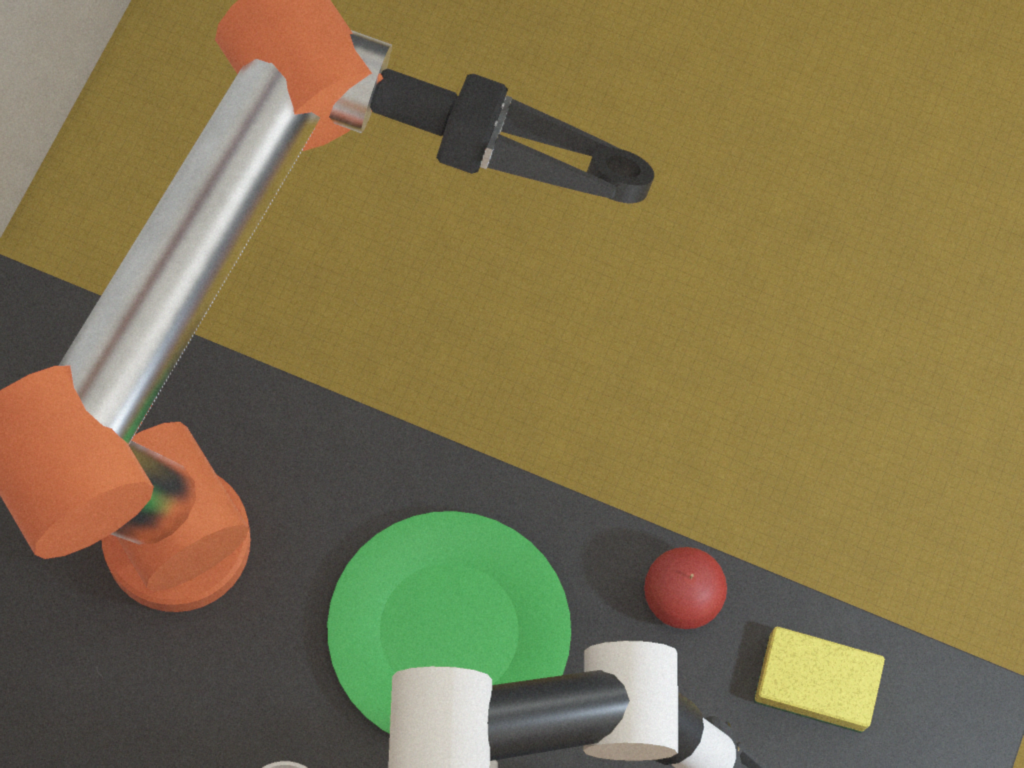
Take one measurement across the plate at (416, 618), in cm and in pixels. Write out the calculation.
Actual size ≈ 22.4 cm
Edges: (329, 648), (554, 573)
Size in the image = √((554 - 329)² + (648 - 573)²) = 237 px
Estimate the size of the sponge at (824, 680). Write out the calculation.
Actual size ≈ 11.0 cm
Edges: (762, 663), (875, 695)
Size in the image = √((875 - 762)² + (695 - 663)²) = 117 px
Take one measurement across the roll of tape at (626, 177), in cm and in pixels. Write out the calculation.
Actual size ≈ 5.5 cm
Edges: (590, 163), (649, 187)
Size in the image = √((649 - 590)² + (187 - 163)²) = 64 px
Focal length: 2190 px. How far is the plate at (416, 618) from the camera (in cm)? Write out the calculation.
Depth = focal length × actual size / size in the image = 2190 × 22.4 / 237 = 207.0 cm
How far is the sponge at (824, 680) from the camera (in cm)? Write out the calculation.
Depth = focal length × actual size / size in the image = 2190 × 11.0 / 117 = 205.9 cm
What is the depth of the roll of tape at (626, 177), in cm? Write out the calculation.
Depth = focal length × actual size / size in the image = 2190 × 5.5 / 64 = 188.2 cm
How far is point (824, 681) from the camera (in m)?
2.050
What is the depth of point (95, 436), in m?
1.702
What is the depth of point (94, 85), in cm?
313.4
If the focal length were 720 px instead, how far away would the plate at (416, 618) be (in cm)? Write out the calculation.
Depth = focal length × actual size / size in the image = 720 × 22.4 / 237 = 68.1 cm
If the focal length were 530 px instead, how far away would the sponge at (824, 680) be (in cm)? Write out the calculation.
Depth = focal length × actual size / size in the image = 530 × 11.0 / 117 = 49.8 cm
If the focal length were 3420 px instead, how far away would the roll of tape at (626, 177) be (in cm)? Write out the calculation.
Depth = focal length × actual size / size in the image = 3420 × 5.5 / 64 = 293.9 cm
